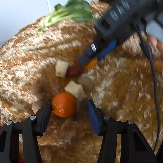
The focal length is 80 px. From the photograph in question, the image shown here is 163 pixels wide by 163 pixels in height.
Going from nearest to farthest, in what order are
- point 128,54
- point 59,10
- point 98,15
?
point 128,54
point 59,10
point 98,15

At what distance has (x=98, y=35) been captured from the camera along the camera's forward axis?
0.233 ft

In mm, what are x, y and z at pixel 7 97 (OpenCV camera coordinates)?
(-131, 30, 105)

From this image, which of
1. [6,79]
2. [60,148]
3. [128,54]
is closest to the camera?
[60,148]

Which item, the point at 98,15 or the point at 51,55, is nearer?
the point at 51,55

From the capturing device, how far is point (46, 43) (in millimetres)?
163

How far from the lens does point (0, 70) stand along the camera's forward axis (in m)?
0.124

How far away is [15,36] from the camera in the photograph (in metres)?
0.181

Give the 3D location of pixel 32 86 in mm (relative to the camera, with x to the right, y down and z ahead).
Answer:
(-74, 8, 112)

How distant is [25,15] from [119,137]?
401 millimetres

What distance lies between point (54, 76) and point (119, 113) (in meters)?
0.119

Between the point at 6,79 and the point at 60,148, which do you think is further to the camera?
the point at 6,79

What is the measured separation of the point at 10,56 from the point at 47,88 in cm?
11.3

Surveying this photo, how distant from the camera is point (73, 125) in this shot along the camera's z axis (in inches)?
3.97

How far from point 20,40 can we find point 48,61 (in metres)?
0.132

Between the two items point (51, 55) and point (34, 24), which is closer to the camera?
point (51, 55)

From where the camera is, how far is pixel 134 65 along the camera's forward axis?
0.442 ft

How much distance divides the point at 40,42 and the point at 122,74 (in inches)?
7.52

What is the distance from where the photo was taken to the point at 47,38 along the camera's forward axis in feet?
0.574

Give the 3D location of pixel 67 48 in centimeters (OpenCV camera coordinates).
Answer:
(-2.5, -6.2, 15.0)

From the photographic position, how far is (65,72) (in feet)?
0.428

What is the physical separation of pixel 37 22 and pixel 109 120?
1.145 feet

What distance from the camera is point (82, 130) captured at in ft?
0.316
